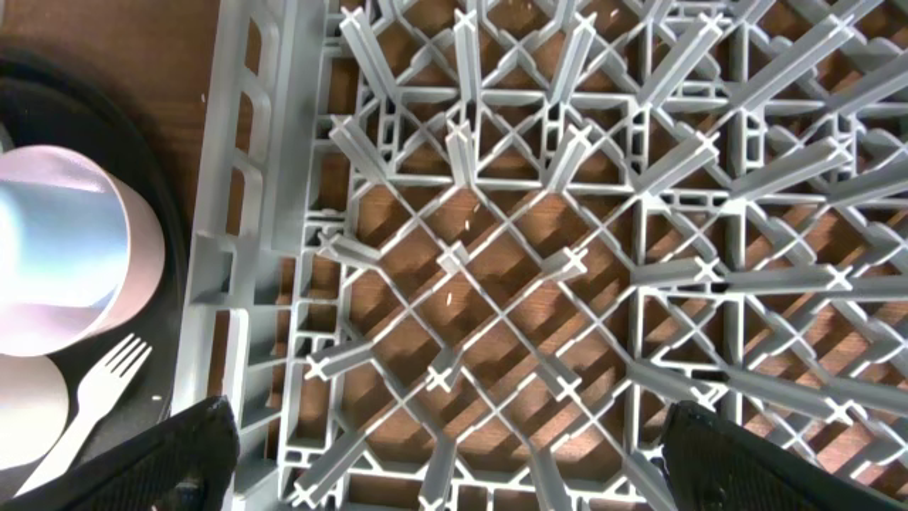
the white fork fingertip range: 12.0 inches
